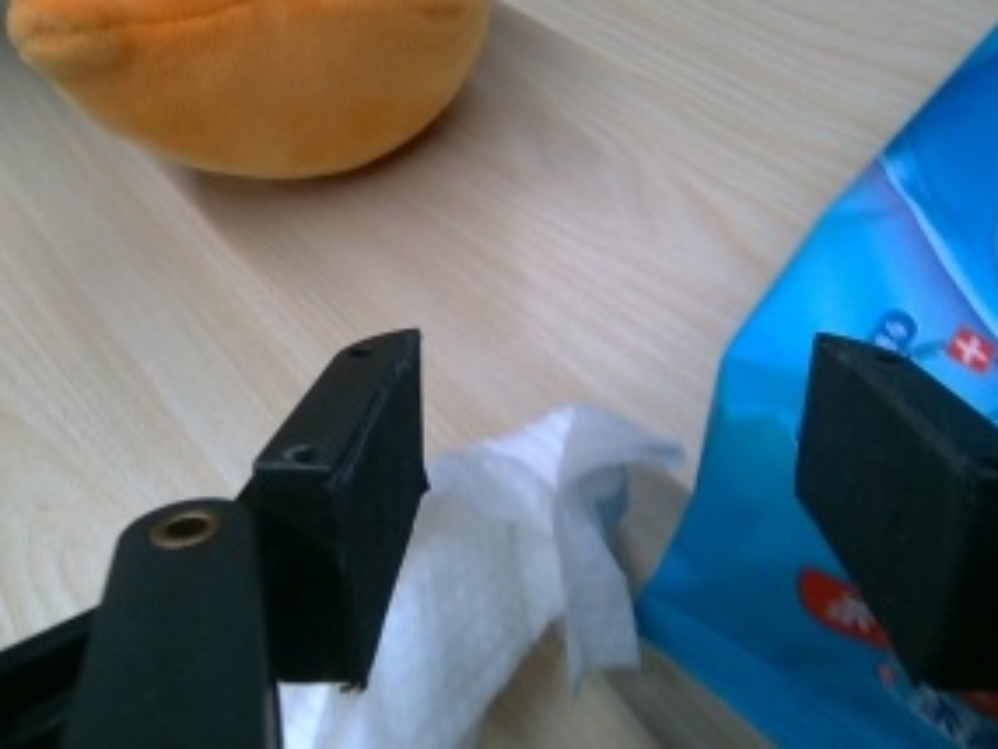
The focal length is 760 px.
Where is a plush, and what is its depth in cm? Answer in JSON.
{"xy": [257, 36], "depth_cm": 18.0}
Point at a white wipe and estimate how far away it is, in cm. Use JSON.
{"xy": [509, 565], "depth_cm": 12.4}
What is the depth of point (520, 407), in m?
0.188
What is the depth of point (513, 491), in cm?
12.9
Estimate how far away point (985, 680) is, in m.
0.072
